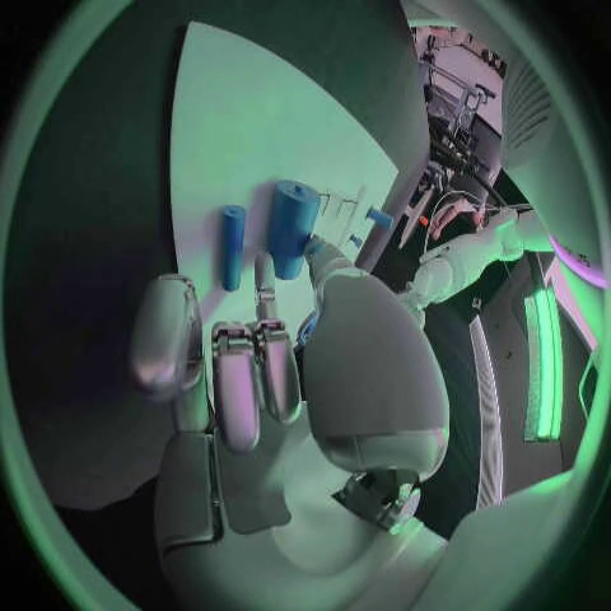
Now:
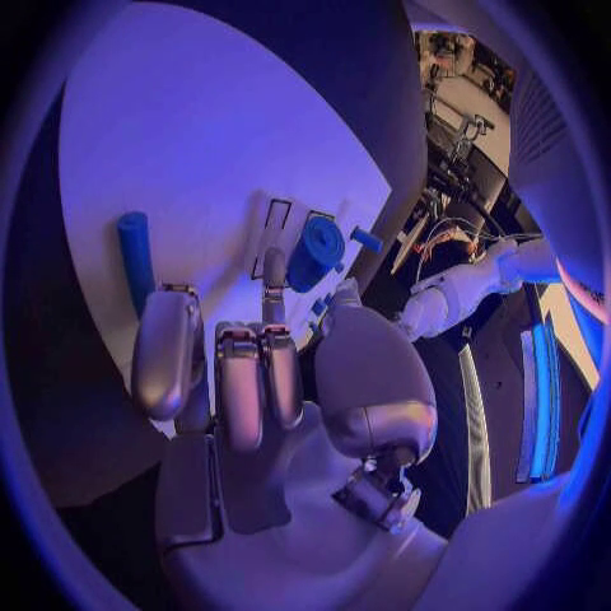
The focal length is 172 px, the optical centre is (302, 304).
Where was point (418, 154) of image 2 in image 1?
[420, 136]
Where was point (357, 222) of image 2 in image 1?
[371, 203]
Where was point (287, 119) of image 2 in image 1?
[326, 132]
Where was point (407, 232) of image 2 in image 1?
[414, 205]
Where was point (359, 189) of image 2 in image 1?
[372, 175]
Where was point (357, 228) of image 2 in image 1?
[371, 208]
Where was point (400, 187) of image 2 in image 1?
[405, 167]
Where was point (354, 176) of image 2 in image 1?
[369, 166]
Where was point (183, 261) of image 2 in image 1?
[254, 242]
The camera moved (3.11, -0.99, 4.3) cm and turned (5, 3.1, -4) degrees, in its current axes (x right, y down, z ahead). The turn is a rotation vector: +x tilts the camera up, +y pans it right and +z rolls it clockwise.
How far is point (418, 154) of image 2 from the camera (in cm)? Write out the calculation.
Same point in image 1: (420, 136)
Lens distortion: too large to triangulate
Depth ≈ 27.8 cm
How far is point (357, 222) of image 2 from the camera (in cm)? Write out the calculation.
Same point in image 1: (371, 203)
Lens distortion: too large to triangulate
Depth ≈ 24.3 cm
